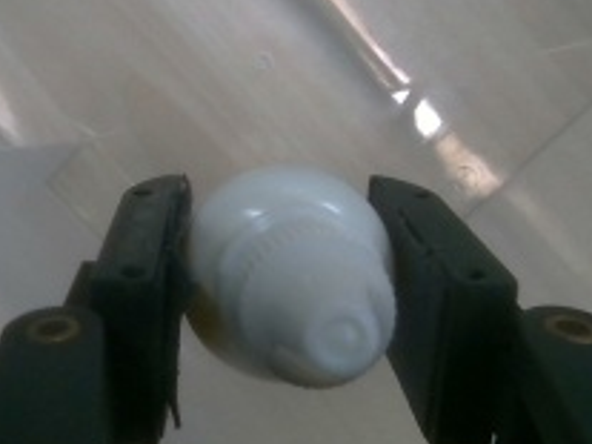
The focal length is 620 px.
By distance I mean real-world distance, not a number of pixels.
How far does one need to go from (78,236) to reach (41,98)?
1.62 inches

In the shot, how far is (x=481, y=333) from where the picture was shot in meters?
0.078

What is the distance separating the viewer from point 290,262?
0.077m

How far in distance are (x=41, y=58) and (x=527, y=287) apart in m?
0.156

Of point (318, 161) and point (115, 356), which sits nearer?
point (115, 356)

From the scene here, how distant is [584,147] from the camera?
0.187 m

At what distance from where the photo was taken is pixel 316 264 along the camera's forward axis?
0.076 metres

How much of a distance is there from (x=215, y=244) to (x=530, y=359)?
40mm

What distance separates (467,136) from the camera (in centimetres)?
18.3

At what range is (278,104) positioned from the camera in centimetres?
17.6

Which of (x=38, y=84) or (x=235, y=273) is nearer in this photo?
(x=235, y=273)

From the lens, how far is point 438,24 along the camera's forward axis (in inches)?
6.97

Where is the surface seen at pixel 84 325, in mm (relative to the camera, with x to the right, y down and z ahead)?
(-24, 12, 68)

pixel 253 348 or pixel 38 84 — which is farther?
pixel 38 84

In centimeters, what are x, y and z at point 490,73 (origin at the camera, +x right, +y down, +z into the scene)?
(5.4, -4.2, 18.1)

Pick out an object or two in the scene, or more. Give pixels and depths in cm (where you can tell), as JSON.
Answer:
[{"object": "transparent box floor", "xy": [41, 24]}, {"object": "small white rounded bulb", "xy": [293, 276], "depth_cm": 7.5}]

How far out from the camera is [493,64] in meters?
0.181

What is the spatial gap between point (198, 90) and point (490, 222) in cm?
9.2
